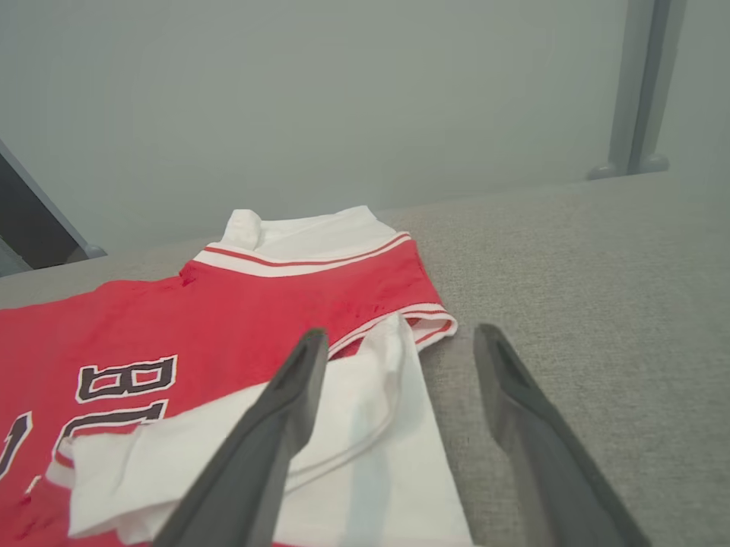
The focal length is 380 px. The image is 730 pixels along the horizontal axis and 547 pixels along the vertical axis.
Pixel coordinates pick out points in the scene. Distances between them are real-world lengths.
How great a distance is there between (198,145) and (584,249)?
1.815 feet

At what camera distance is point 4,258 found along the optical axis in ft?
3.301

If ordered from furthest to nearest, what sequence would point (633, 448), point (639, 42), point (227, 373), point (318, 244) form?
1. point (639, 42)
2. point (318, 244)
3. point (227, 373)
4. point (633, 448)

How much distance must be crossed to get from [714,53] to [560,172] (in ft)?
0.684

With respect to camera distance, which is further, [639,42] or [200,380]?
[639,42]

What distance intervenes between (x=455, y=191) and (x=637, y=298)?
16.26 inches

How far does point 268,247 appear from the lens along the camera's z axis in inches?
11.55

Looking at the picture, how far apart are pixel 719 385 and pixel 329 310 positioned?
174 mm

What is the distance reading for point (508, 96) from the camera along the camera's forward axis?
1.519 ft

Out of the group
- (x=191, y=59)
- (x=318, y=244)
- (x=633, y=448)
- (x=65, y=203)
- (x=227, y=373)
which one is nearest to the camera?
(x=633, y=448)

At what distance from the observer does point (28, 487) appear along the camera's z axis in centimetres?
17.5

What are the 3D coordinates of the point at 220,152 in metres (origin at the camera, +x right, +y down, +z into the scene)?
(-0.216, -0.182, 0.577)

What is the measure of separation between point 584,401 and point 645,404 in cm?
2.1

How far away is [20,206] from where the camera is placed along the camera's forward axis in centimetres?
101.0

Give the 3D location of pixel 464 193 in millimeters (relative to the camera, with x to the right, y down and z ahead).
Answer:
(149, -120, 553)

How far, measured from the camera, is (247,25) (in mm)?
463

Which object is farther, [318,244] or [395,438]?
[318,244]

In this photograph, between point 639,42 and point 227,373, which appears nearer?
point 227,373

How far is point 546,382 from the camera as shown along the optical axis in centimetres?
14.5

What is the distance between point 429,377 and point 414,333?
0.079 ft

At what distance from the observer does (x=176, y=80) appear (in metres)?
0.516

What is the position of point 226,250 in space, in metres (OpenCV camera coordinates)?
(-0.102, -0.017, 0.288)

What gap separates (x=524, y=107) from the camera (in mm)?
467
